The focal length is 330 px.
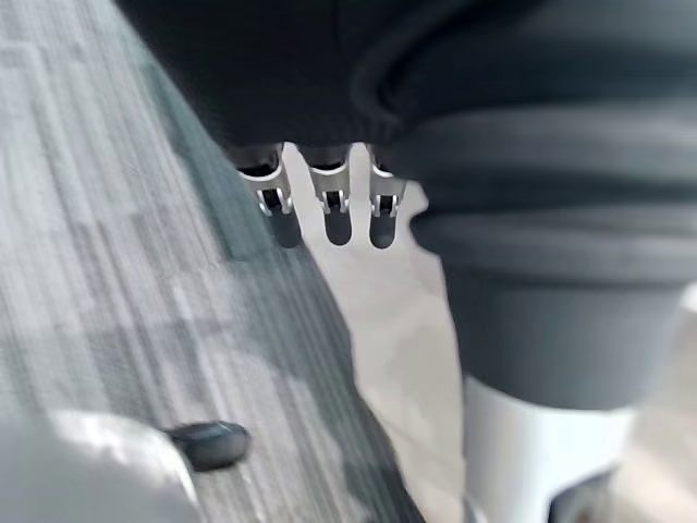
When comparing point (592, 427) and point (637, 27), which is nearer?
point (637, 27)

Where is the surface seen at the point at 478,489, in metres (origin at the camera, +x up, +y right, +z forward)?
(-0.057, 0.032, 0.087)

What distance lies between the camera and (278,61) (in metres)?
0.06

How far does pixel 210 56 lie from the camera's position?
6.2cm

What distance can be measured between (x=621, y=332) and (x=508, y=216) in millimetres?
31

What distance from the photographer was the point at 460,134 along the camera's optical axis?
0.184 feet

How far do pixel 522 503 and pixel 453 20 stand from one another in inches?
4.00

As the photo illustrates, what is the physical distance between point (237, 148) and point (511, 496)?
11.7 centimetres

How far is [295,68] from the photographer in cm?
6.2

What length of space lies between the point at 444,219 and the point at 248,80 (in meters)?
0.05

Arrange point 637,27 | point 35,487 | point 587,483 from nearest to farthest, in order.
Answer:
point 637,27 → point 587,483 → point 35,487

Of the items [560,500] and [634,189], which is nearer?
[634,189]

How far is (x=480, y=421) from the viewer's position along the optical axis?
0.267 ft

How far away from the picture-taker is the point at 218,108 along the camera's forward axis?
75mm

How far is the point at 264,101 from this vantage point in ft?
0.23

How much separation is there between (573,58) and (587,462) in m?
0.08

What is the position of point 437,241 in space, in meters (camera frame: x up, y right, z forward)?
(0.006, 0.016, 0.067)

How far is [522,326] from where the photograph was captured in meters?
0.07

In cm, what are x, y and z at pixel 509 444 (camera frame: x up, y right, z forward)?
(-4.0, 3.5, 7.7)

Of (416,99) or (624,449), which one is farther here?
(624,449)

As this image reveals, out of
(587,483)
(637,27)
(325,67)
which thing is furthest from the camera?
(587,483)

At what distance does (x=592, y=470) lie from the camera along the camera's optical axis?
0.08 metres

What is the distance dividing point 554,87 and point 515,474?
3.20 inches
